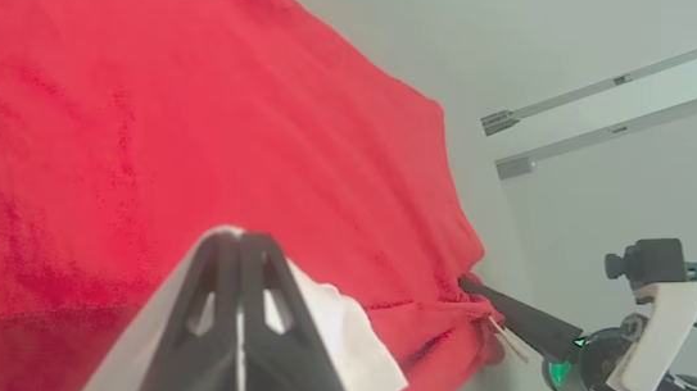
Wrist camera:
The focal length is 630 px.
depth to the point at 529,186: 1.63 m
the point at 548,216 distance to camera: 1.58 m
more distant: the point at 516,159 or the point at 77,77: the point at 516,159
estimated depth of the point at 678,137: 1.54 m
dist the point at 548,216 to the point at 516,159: 0.17 m
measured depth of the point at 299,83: 0.35 m
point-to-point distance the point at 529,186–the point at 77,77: 1.53 m
